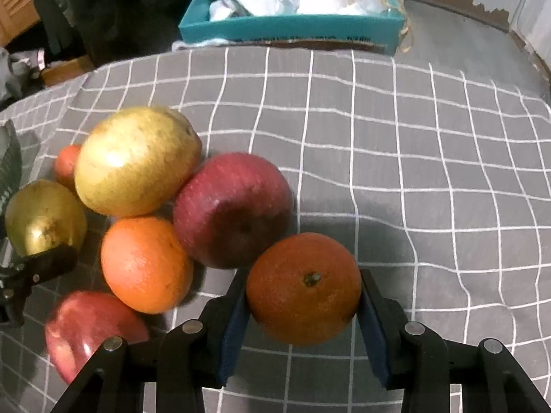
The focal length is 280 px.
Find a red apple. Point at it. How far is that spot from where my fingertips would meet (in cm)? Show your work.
Where the fingertips would meet: at (305, 283), depth: about 12.9 cm
Red apple: at (234, 208), depth: about 13.6 cm
Ahead = object depth - fingertip depth = 13.6 - 12.9 = 0.7 cm
Right of the fingertips: about -3.6 cm
Down from the fingertips: about -3.6 cm
Distance = sqrt(ahead^2 + right^2 + down^2) = sqrt(0.7^2 + (-3.6)^2 + (-3.6)^2) = 5.1 cm
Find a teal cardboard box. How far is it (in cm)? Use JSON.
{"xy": [377, 33], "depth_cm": 34.6}
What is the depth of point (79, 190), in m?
0.113
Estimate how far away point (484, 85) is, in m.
0.226
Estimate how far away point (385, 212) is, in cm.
19.7
